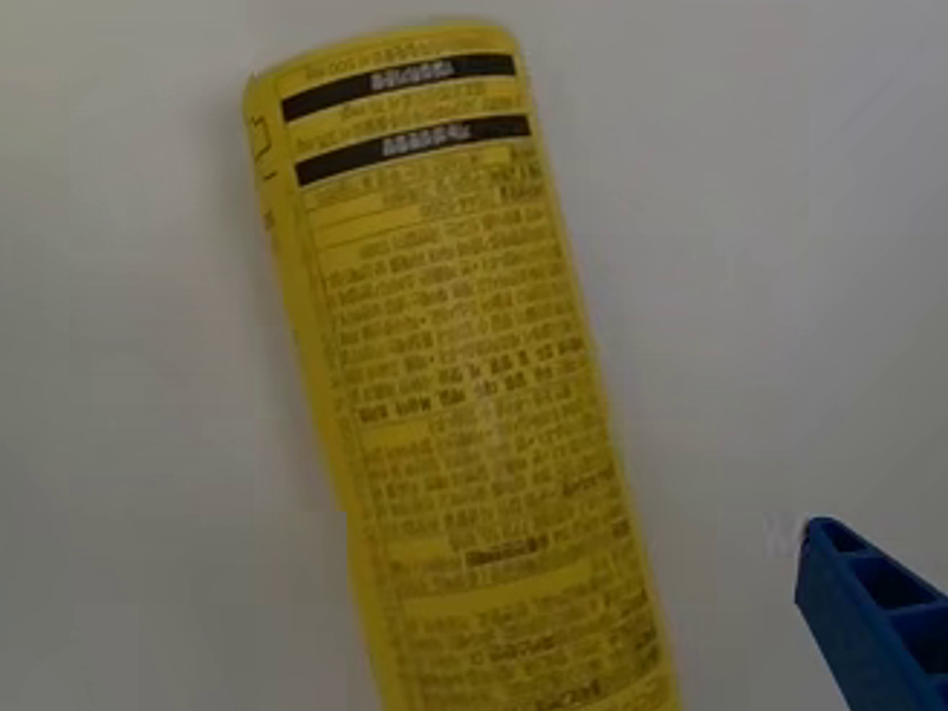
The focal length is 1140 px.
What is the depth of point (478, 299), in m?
0.220
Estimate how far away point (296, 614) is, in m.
0.278
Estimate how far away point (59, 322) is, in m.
0.290
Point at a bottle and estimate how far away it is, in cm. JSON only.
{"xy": [466, 408], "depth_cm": 21.8}
